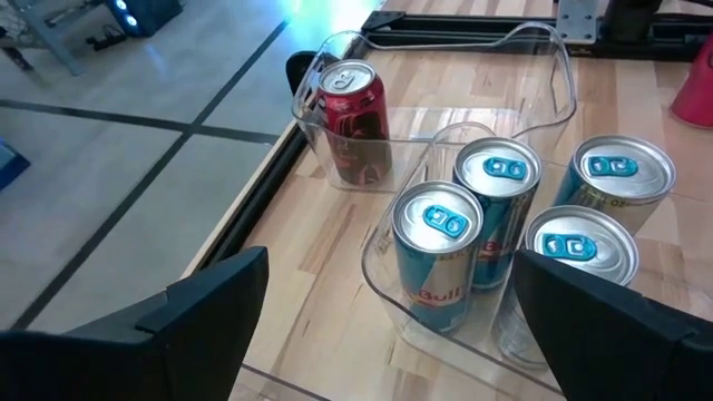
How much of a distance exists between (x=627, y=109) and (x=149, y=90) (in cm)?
267.3

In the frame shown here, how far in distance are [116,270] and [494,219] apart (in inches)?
66.71

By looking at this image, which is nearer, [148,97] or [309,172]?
[309,172]

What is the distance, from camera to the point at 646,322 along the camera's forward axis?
64 mm

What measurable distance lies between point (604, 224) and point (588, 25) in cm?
45.9

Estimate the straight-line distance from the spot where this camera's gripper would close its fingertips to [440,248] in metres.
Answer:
0.10

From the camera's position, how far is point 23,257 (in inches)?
63.78

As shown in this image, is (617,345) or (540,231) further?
(540,231)

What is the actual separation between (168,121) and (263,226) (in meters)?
2.04

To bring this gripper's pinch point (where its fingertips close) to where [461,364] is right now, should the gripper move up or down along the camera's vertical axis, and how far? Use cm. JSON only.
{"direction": "down", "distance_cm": 10.9}

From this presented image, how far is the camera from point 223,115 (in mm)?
2048

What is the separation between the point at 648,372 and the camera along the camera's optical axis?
0.06m

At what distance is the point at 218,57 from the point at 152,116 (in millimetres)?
655

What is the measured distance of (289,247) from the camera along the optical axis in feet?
1.25

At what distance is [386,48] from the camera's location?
58.9 centimetres

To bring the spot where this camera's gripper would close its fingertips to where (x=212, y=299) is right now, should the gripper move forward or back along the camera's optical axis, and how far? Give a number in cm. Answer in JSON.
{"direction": "back", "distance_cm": 3.6}

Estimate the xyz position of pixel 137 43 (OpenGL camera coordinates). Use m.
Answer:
(-1.784, 1.283, -2.861)

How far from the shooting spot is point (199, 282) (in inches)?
3.10

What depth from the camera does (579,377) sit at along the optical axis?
0.261 feet

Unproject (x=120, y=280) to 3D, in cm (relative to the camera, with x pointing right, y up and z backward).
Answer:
(-97.1, -30.9, -145.0)

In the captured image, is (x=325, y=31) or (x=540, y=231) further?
(x=325, y=31)

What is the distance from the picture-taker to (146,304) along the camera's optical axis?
6.8cm

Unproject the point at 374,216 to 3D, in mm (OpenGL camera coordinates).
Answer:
(16, -14, -390)

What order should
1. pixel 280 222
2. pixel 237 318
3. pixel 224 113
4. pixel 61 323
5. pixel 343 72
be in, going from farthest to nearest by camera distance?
pixel 224 113 → pixel 61 323 → pixel 280 222 → pixel 343 72 → pixel 237 318

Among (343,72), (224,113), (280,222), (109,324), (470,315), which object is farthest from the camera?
(224,113)

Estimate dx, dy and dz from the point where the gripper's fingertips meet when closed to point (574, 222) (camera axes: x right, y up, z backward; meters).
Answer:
(0.106, 0.009, -0.084)

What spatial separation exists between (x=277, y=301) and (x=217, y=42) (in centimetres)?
280.8
